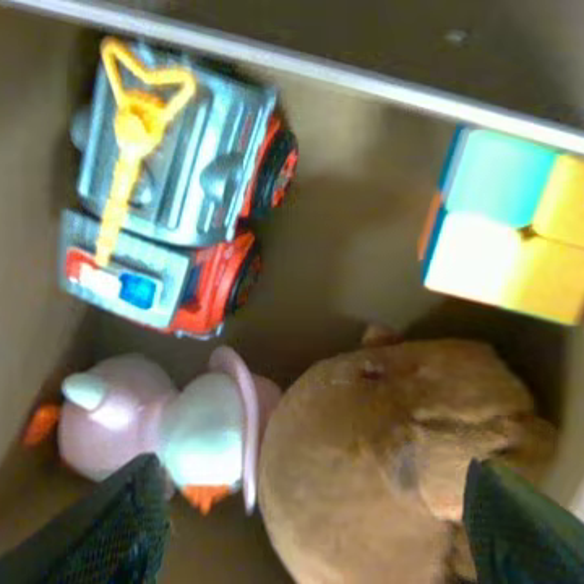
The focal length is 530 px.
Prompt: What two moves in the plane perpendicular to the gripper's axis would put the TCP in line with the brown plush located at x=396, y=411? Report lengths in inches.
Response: Go 0.9 in to the right and 1.1 in down.

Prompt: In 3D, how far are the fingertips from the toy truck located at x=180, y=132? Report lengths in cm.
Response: About 9.9 cm straight-line.

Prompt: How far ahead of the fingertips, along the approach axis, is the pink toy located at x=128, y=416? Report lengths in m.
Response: 0.091 m along the approach axis.

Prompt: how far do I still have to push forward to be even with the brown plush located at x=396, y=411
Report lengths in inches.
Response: About 2.2 in along the axis.

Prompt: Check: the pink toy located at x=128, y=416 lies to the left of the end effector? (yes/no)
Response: yes

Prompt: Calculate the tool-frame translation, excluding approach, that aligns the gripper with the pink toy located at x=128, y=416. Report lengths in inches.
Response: Aligning the claw with the pink toy located at x=128, y=416 in the gripper's frame takes 2.9 in to the left and 2.2 in down.

